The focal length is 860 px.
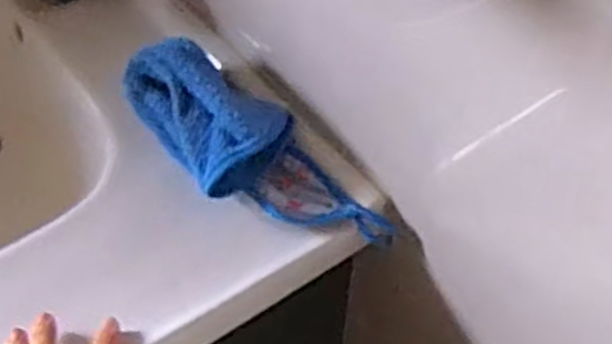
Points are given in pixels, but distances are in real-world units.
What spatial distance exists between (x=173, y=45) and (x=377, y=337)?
0.614 m

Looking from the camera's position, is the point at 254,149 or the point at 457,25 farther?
the point at 254,149

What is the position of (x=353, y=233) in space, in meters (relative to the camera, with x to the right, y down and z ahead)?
(0.035, 0.046, 0.649)

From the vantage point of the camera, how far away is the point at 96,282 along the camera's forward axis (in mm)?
660

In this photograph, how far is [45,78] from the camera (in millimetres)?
882

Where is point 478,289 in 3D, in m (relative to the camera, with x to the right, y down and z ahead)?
(0.126, 0.086, 0.637)

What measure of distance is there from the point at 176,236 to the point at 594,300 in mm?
316

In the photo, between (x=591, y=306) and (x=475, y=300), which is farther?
(x=475, y=300)

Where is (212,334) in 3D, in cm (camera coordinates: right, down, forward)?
(-6.8, 11.8, 62.3)

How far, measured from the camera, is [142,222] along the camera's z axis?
686mm

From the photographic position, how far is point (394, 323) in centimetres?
119.0

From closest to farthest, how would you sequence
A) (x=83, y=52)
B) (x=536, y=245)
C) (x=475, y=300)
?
(x=536, y=245)
(x=475, y=300)
(x=83, y=52)

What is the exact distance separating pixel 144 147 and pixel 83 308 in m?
0.142

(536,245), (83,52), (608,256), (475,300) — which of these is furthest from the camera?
(83,52)

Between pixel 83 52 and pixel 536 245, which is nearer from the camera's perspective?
pixel 536 245

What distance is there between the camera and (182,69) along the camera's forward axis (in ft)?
2.254

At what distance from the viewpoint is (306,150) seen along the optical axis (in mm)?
668

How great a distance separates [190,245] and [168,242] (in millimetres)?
17

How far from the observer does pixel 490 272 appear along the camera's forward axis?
2.032 feet

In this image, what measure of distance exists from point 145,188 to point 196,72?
0.102 metres

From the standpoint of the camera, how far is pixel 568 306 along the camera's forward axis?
566 millimetres

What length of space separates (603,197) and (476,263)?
0.160 meters

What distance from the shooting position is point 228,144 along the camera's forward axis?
25.67 inches
